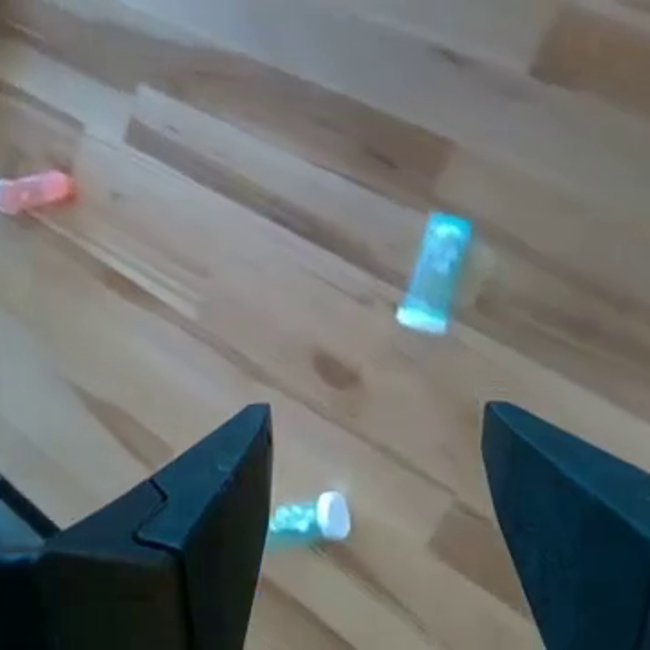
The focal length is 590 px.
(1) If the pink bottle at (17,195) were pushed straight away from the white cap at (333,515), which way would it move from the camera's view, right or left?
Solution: left
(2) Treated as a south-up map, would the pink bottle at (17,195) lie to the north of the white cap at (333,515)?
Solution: no
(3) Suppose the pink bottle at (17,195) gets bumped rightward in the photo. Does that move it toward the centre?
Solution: yes
